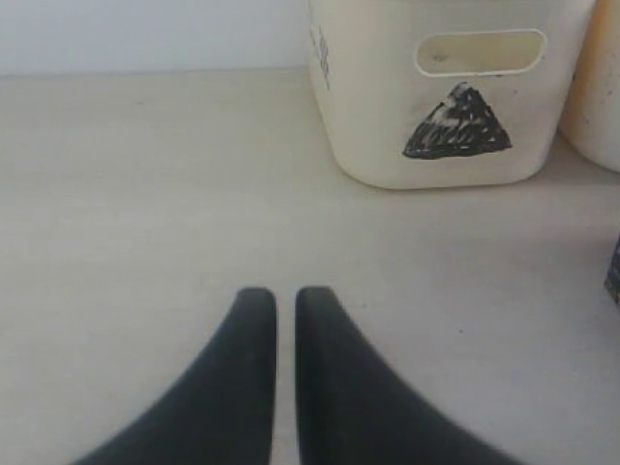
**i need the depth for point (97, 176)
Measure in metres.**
0.520 m

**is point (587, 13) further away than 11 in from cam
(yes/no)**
Yes

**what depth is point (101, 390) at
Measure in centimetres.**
35.9 cm

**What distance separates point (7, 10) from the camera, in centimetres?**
62.4 cm

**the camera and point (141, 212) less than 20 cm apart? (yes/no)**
No

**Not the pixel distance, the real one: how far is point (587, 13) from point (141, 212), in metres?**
0.316 m

